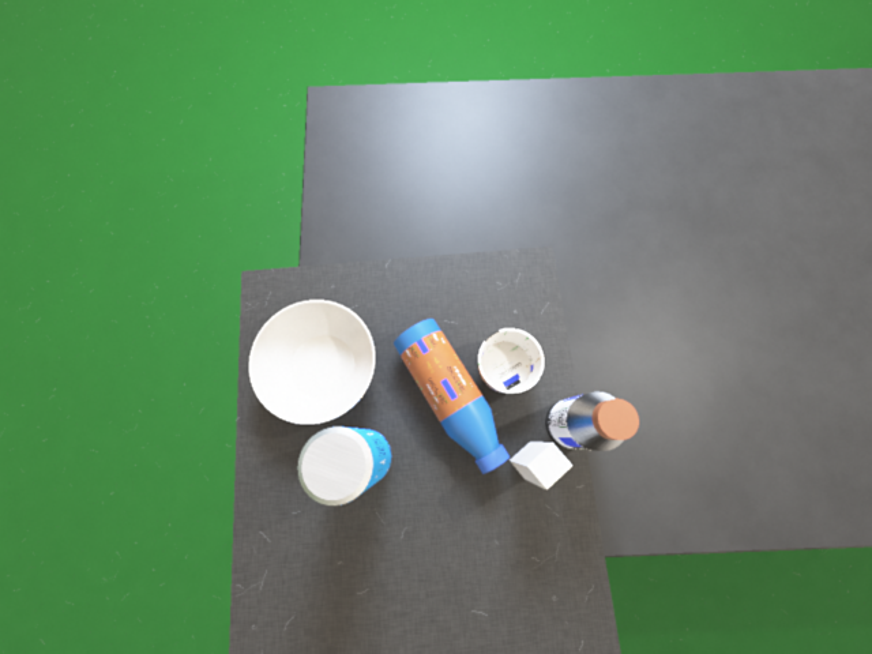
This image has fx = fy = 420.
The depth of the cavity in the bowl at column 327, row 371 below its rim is 4 cm.
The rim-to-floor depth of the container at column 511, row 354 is 4 cm.
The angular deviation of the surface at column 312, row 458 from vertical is 89°.
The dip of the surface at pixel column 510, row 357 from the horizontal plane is 0°.
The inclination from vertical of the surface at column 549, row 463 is 90°.
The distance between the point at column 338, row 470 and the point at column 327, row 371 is 17 cm.
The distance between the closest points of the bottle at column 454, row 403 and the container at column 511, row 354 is 1 cm.
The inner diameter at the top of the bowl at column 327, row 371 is 12 cm.
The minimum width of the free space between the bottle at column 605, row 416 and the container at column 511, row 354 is 3 cm.
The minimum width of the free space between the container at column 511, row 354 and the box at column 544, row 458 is 5 cm.
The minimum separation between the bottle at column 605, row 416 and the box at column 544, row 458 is 2 cm.
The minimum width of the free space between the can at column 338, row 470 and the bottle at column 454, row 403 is 6 cm.
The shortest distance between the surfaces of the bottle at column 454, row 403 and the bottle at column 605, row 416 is 5 cm.
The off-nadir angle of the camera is 15°.
